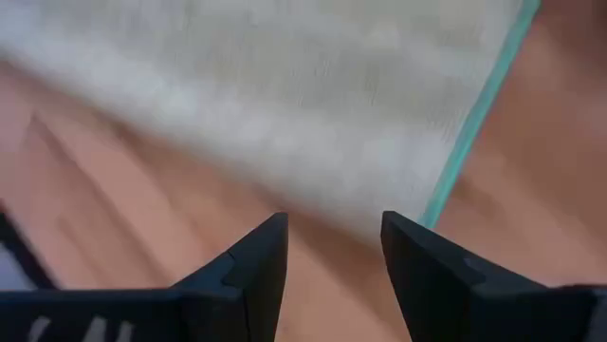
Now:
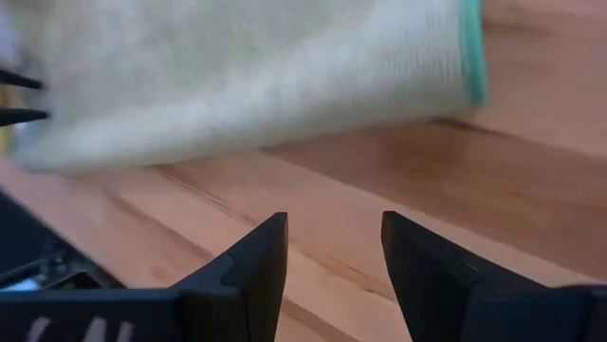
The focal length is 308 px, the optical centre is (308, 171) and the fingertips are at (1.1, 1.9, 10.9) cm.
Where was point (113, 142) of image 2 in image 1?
[84, 69]
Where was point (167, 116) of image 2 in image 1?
[150, 85]
